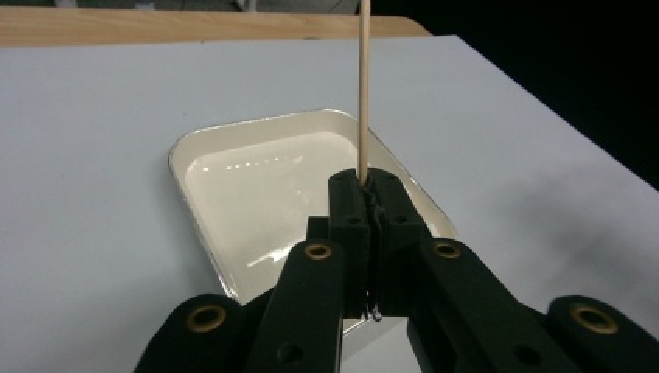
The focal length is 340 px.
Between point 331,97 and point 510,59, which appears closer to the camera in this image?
point 331,97

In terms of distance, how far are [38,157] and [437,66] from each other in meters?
0.41

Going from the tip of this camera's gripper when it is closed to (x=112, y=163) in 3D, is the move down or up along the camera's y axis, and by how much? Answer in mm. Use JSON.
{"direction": "up", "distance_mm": 21}

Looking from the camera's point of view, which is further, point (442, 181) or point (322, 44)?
point (322, 44)

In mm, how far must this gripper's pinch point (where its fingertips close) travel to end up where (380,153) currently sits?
153

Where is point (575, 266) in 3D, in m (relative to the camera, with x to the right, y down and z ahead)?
(0.195, 0.063, 0.265)

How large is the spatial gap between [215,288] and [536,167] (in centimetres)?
32.7

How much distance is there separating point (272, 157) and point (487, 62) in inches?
15.58

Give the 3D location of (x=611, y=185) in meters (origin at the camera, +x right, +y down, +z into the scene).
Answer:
(0.307, -0.001, 0.364)

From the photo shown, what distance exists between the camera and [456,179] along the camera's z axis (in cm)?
29.1

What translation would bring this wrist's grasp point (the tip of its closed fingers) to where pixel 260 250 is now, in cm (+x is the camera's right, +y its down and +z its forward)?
(-4.9, 2.9, 7.9)

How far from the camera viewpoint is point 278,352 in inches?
1.91

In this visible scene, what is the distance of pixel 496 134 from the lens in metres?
0.36

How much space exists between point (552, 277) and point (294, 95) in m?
0.25

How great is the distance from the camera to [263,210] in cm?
21.2

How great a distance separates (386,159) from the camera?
25.7cm

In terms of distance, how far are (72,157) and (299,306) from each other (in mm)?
206

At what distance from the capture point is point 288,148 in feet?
0.83

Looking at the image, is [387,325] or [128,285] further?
[387,325]

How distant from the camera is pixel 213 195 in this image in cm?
20.8

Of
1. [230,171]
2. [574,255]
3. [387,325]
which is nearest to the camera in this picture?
[387,325]

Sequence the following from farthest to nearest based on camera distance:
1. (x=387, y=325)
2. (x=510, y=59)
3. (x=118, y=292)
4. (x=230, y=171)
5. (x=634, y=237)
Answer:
1. (x=510, y=59)
2. (x=634, y=237)
3. (x=230, y=171)
4. (x=387, y=325)
5. (x=118, y=292)

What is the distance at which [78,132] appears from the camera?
0.687 ft

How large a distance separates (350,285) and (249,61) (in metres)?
0.28

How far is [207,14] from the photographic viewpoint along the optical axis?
0.38 m

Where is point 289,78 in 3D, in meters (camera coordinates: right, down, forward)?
(-0.037, -0.101, 0.315)

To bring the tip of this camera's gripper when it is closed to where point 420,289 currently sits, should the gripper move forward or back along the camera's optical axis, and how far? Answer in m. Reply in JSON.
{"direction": "back", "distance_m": 0.041}
